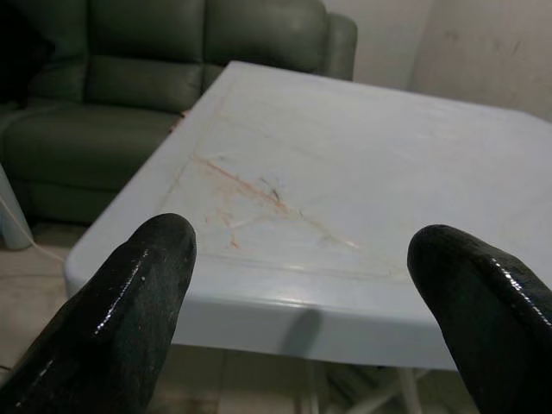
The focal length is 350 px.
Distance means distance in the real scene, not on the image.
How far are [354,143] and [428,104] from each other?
0.433 meters

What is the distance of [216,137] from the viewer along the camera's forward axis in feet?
1.325

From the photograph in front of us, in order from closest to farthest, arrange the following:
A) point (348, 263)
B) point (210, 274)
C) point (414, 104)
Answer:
point (210, 274)
point (348, 263)
point (414, 104)

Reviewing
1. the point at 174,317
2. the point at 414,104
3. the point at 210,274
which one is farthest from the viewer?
the point at 414,104

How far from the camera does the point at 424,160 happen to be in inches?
18.01

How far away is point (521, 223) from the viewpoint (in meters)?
0.336

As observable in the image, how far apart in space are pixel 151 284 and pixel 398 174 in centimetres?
36.8

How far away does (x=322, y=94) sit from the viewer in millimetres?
725

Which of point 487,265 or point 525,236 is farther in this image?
point 525,236

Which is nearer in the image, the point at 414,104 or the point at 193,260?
the point at 193,260

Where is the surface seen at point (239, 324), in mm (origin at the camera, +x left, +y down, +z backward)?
(23, 63, -188)

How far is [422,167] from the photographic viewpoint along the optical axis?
0.432m

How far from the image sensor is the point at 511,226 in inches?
12.94

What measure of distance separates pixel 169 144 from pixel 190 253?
0.290 meters

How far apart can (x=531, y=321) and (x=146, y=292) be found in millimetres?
71

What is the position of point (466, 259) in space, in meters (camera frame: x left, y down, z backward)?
(-0.042, 0.012, -0.079)

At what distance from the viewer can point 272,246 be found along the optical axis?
235mm

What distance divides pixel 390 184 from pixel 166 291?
0.325 metres

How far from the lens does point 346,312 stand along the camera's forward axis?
0.632ft

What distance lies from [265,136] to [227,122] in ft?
0.210

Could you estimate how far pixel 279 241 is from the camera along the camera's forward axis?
0.791ft

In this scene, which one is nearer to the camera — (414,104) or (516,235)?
(516,235)

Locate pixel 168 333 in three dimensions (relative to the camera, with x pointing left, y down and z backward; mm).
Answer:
(27, 30, -82)
